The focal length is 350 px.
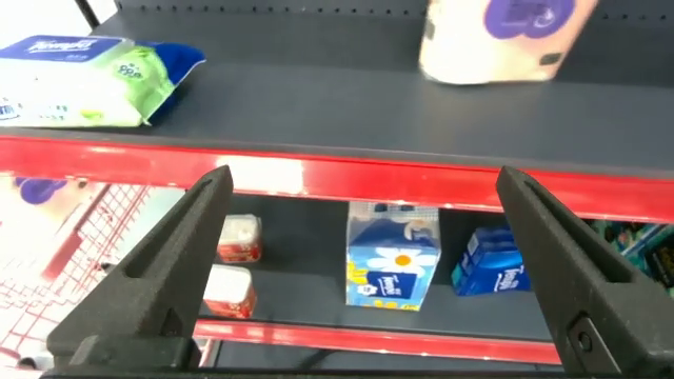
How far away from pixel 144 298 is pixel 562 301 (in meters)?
0.102

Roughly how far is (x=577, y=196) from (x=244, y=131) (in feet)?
0.983

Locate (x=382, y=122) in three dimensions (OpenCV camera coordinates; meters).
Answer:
(0.044, -0.065, 0.333)

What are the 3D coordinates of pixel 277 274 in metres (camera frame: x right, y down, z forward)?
(-0.118, 0.169, 0.691)

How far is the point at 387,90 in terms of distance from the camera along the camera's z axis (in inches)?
14.68

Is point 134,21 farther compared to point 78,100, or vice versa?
point 134,21

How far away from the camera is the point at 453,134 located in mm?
323

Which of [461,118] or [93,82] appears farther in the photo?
[461,118]

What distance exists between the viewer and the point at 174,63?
1.141 feet

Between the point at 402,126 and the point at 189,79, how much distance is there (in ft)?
0.805

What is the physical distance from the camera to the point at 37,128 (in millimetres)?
317

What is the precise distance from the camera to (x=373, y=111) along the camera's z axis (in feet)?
1.138

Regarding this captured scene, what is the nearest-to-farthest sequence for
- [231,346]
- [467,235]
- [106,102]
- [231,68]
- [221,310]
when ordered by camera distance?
[106,102] < [231,68] < [221,310] < [467,235] < [231,346]

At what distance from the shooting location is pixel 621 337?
6.9 cm

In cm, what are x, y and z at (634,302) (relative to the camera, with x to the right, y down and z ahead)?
(6.3, 2.4, 7.3)

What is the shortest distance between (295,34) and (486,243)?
0.429 m

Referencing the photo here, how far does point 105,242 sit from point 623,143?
29.41 inches

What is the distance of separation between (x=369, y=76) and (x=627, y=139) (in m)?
0.257

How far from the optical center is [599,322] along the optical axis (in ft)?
0.249

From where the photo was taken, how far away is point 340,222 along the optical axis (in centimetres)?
77.2

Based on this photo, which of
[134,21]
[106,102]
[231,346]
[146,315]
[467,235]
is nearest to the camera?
[146,315]

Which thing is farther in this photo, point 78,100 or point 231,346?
point 231,346

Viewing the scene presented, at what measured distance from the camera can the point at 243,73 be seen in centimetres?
39.8
